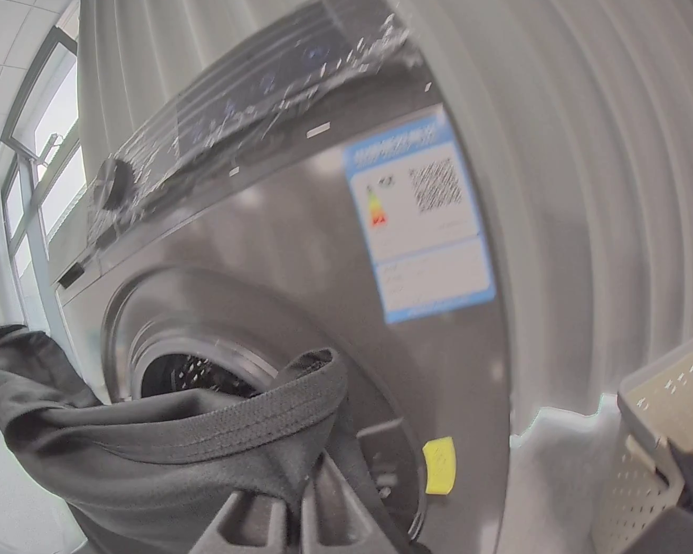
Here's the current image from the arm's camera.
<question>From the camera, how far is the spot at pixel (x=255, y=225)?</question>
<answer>0.183m.</answer>
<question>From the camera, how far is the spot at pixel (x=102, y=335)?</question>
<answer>0.275m.</answer>
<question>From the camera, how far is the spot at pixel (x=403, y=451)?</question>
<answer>0.191m.</answer>
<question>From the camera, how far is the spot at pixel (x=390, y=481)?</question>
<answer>0.199m.</answer>
